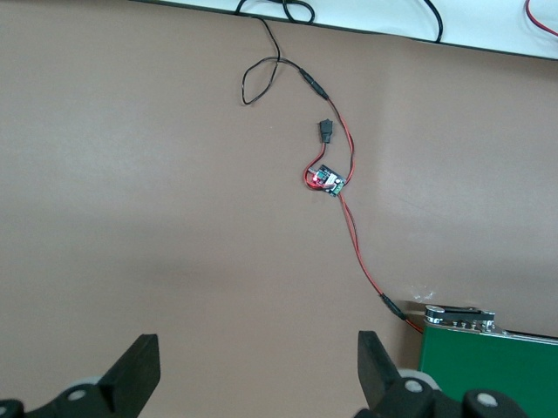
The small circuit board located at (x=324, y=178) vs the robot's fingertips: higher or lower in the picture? Higher
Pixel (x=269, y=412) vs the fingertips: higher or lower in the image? Lower
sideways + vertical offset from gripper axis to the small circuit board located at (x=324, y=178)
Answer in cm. Right by 8.1 cm / up by 8.5 cm
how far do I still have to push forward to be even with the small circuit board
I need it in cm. Approx. 41.1 cm
